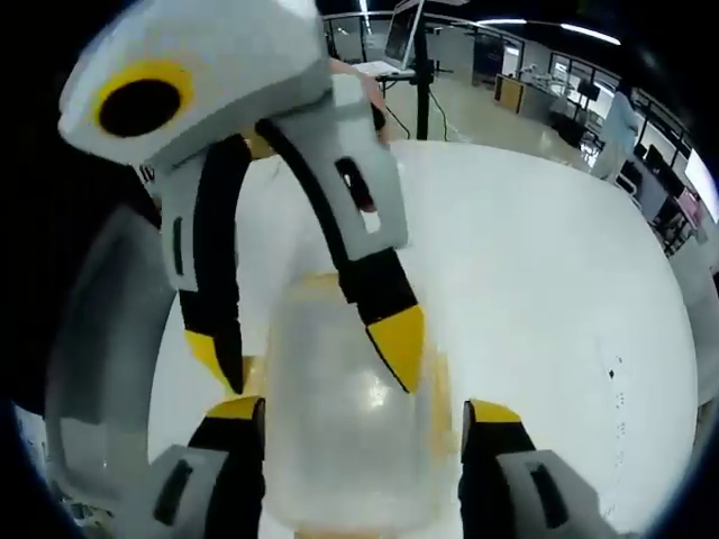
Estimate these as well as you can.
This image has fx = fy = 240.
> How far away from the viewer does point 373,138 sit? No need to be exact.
63 mm.
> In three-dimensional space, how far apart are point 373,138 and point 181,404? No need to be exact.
307 mm.
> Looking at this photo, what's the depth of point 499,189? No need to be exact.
327 mm.
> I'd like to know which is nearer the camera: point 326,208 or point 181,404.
Point 326,208.
